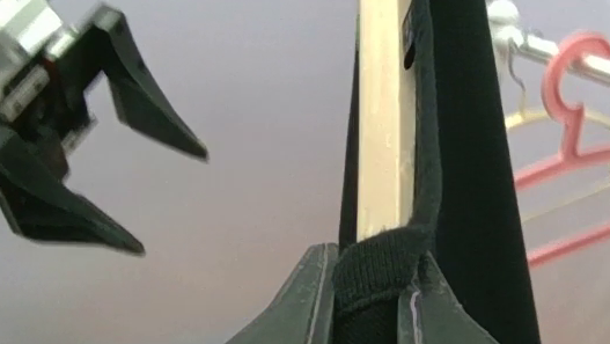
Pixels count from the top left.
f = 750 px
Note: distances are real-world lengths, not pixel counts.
> What's the spatial distance between the spot at (227, 213) and the spot at (193, 125)? Tell me briefly.
14.4 cm or so.
> What's the spatial distance between the spot at (48, 305) and the spot at (201, 99)? Tell me briefly.
33.3 cm or so.
> What's the spatial distance between the spot at (346, 1) and the spot at (95, 320)? Tell me briefly.
55.2 cm or so.
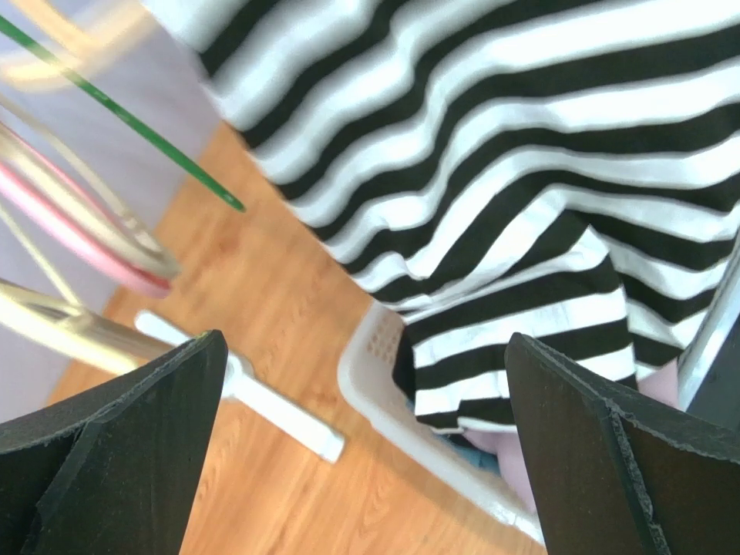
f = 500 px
> What's the spatial distance between the spot at (240, 484) and the spot at (544, 531)? Tell me briefly.
55.1 cm or so.
> What's the spatial distance between the spot at (575, 385) and the spot at (102, 476)? Tell me briefly.
8.8 cm or so.
> What's the spatial distance between the spot at (640, 516) and the spot at (378, 486)? Tell me briefly.
49.7 cm or so.
